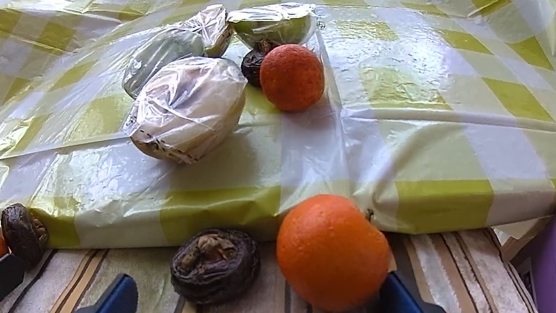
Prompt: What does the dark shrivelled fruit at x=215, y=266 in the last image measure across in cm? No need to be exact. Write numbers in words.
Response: four centimetres

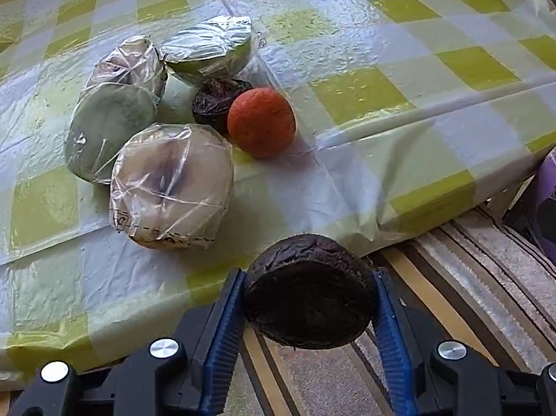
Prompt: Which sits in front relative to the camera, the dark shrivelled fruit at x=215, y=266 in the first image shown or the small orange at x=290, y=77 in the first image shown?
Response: the dark shrivelled fruit

